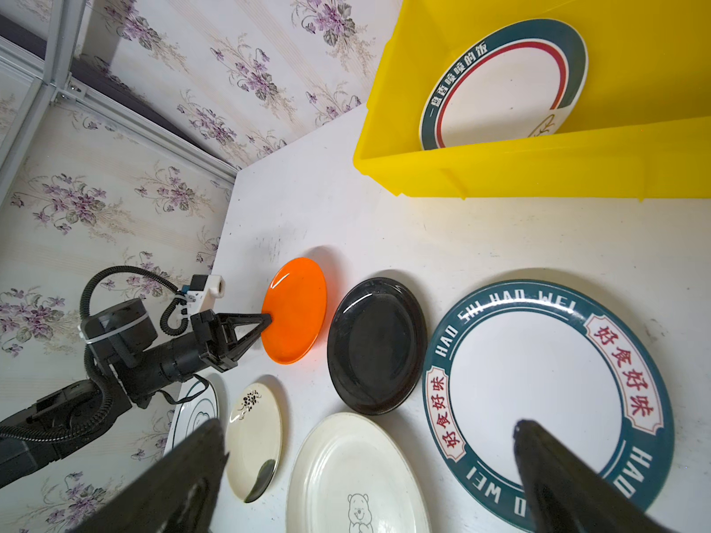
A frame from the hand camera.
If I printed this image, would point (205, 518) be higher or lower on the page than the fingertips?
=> Lower.
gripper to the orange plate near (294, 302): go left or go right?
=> left
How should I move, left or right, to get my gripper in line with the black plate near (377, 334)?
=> right
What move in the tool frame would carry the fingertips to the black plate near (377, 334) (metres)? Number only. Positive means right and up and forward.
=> [0.017, -0.152, 0.234]
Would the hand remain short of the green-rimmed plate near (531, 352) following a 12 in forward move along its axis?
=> No.
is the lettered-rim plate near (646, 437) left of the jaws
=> No.
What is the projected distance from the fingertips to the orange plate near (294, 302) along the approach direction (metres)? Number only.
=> 0.358
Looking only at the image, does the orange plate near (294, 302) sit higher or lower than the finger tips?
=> Higher.
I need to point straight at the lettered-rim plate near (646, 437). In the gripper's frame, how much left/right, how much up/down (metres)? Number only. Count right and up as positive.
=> [0.188, -0.098]
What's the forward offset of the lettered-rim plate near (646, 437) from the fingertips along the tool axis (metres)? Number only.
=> 0.065
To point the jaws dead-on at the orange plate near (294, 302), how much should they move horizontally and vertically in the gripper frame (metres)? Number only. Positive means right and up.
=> [-0.115, -0.191]
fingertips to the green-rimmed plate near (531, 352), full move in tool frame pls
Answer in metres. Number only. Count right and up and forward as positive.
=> [0.146, -0.094, 0.137]
